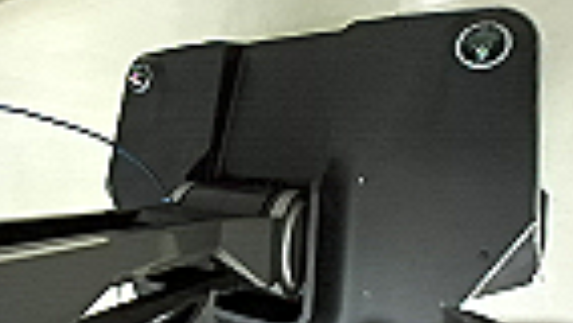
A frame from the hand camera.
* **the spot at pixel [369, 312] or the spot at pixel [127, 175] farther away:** The spot at pixel [127, 175]
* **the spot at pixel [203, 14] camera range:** 932 millimeters
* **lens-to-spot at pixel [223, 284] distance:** 364 millimeters
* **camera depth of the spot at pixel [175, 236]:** 281 millimeters
